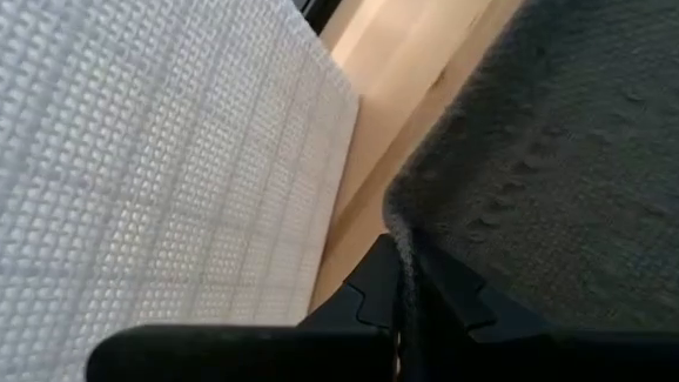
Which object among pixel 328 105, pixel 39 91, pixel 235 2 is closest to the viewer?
pixel 39 91

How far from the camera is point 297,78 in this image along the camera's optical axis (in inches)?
7.72

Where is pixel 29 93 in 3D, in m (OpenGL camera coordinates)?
(-0.083, 0.026, -0.104)

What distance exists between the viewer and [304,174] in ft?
0.705

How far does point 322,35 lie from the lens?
31.3cm

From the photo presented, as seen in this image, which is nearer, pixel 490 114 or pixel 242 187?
pixel 490 114

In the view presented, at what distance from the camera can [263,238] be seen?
195 millimetres

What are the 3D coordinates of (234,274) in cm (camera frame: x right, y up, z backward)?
(-4.9, -3.9, -18.1)

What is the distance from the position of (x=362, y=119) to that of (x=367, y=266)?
186 mm

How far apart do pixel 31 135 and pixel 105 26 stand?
0.127 feet

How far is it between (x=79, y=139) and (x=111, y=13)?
3.9cm

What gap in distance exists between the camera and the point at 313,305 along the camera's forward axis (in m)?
0.239

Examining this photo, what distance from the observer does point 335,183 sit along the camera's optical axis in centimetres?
24.4

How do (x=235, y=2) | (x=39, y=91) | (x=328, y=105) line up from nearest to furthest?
(x=39, y=91)
(x=235, y=2)
(x=328, y=105)

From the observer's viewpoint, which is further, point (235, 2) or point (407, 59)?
point (407, 59)

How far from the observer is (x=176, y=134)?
0.144 meters

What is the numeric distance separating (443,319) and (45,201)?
0.375 feet

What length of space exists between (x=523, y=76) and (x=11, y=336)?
7.07 inches

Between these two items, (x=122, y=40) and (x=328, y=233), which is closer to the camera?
(x=122, y=40)

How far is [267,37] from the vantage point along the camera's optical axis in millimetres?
172

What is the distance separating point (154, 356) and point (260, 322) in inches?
6.92

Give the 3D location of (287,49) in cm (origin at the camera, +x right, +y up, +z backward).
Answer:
(-2.5, 6.9, -18.5)

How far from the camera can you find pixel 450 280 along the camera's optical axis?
0.074m
